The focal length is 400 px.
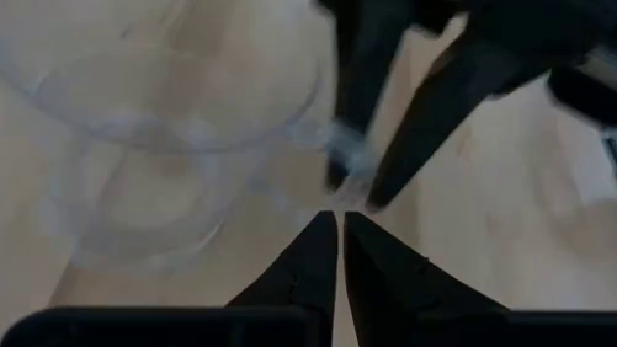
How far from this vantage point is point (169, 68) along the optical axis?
18.5 cm

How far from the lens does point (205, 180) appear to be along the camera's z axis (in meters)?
0.163

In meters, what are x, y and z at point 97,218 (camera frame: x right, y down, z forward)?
(-0.074, 0.016, 0.139)

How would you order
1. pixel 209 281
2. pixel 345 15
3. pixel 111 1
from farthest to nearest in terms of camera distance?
pixel 111 1 → pixel 209 281 → pixel 345 15

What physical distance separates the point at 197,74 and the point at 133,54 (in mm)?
29

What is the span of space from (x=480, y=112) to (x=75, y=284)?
0.257 meters

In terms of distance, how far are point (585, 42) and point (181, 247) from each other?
14.3 centimetres

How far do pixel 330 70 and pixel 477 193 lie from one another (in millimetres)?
111

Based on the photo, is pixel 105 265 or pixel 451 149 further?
pixel 451 149

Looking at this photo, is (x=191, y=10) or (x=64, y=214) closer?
(x=64, y=214)

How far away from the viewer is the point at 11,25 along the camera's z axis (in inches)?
6.38

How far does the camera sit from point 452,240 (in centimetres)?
20.4

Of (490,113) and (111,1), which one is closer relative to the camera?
(111,1)

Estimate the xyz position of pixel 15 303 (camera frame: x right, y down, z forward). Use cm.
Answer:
(-8.7, 3.9, 11.8)

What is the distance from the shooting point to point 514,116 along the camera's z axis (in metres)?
0.293

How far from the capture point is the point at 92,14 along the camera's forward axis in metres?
0.182

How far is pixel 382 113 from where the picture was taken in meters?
0.233

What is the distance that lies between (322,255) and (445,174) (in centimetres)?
16.9

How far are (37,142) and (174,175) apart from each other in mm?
49

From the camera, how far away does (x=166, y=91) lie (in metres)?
0.178

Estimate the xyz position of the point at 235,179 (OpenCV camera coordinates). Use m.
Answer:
(-0.031, 0.002, 0.170)

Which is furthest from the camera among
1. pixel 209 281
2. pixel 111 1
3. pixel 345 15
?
pixel 111 1

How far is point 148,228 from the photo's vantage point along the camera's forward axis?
0.145 meters
